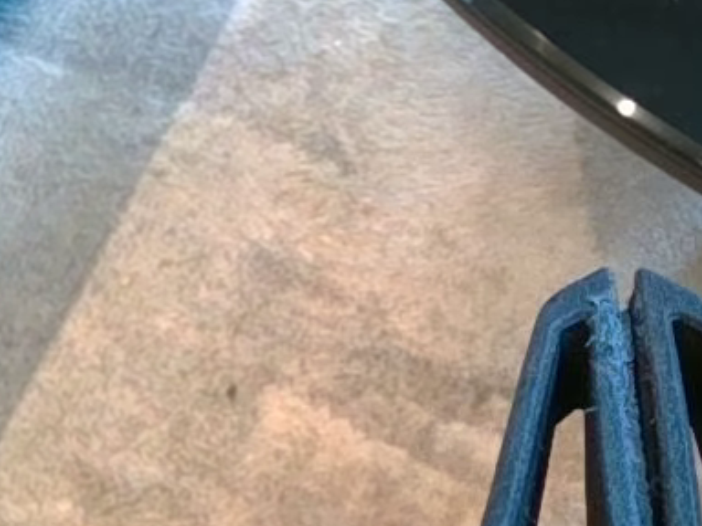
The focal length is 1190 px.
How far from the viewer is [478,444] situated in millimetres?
711

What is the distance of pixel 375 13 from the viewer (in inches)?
34.74

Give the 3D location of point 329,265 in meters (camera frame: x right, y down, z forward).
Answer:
(-0.012, 0.003, 0.805)

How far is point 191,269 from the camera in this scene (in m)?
0.834

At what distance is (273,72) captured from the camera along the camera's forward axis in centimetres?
88.4

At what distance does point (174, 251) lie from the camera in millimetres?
844

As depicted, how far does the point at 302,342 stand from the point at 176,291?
10.3 centimetres

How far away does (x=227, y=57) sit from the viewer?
0.901 meters

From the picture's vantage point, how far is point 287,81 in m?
0.878

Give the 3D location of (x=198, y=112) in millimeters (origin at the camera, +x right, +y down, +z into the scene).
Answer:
(-107, -108, 886)

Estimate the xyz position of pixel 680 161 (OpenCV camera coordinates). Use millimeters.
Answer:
(88, -27, 304)

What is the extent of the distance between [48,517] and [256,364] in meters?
0.166

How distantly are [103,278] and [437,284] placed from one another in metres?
0.240

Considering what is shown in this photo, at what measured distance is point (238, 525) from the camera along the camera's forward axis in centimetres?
74.5

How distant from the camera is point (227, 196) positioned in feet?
2.790
